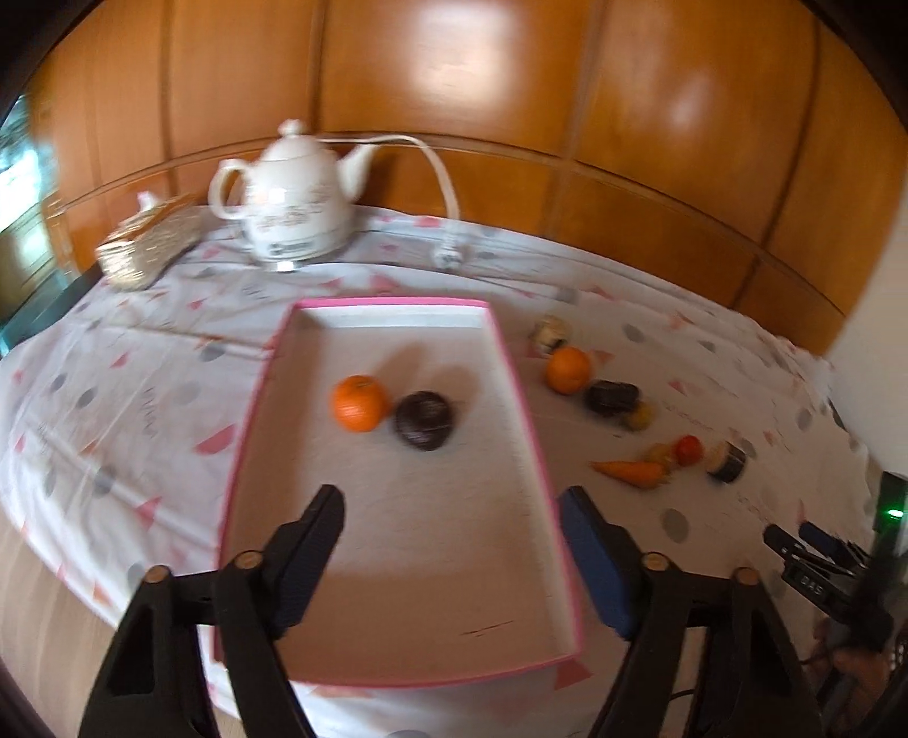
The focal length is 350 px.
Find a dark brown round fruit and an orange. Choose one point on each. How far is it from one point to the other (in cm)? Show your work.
Dark brown round fruit: at (424, 416), depth ≈ 23.1 cm
Orange: at (361, 403), depth ≈ 22.2 cm
Offset across the image ≈ 4.2 cm
Depth offset = 23.1 - 22.2 = 0.9 cm
Distance = √(offset across the image² + depth offset²) = √(4.2² + 0.9²) = 4.3 cm
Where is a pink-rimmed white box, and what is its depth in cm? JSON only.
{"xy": [446, 582], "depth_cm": 18.0}
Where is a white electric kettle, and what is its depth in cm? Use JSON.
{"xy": [294, 213], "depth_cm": 35.0}
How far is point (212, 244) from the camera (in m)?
0.448
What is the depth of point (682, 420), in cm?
30.7
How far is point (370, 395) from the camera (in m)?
0.225
